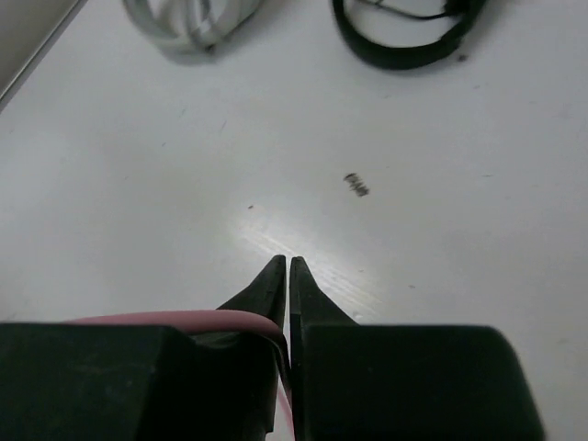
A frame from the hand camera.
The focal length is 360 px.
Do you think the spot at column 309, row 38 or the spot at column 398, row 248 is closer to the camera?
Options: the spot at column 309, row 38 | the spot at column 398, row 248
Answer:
the spot at column 398, row 248
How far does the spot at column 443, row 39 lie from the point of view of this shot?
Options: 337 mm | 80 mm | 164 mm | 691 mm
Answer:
337 mm
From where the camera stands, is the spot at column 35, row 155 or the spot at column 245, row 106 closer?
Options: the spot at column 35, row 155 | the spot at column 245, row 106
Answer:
the spot at column 245, row 106
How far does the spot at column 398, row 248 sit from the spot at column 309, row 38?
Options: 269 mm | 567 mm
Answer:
269 mm
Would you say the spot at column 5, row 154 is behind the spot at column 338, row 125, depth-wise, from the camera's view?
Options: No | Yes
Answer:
Yes
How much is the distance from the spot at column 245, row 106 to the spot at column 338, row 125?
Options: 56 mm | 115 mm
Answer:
115 mm
